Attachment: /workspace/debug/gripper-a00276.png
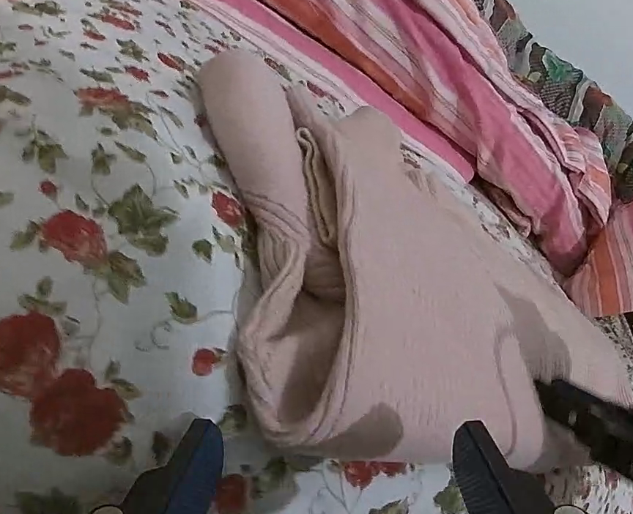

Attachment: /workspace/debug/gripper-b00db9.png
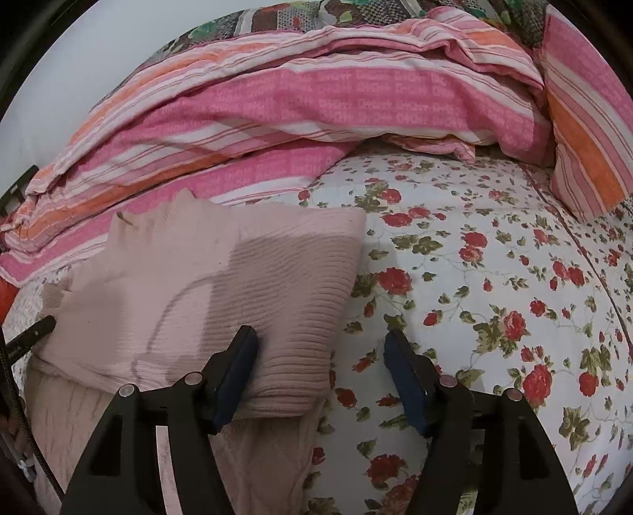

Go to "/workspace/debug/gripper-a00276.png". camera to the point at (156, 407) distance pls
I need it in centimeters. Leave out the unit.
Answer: 10.6
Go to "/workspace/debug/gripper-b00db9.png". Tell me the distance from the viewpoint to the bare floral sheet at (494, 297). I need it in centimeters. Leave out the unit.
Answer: 11.7
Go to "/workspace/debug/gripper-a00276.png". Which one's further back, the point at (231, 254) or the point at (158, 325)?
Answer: point at (231, 254)
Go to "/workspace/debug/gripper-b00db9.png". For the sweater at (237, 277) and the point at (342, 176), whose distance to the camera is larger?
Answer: point at (342, 176)
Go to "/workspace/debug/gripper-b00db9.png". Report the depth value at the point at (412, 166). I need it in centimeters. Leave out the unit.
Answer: 24.6
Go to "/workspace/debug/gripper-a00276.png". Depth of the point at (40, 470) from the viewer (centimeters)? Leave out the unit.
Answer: 8.0
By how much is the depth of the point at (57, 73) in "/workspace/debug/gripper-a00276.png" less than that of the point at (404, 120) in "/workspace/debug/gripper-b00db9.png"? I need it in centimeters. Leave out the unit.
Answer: 5.9
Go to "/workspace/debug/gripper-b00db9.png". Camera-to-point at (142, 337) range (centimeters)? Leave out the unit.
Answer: 12.5
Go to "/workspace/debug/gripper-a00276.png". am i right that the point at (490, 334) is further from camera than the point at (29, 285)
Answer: Yes.
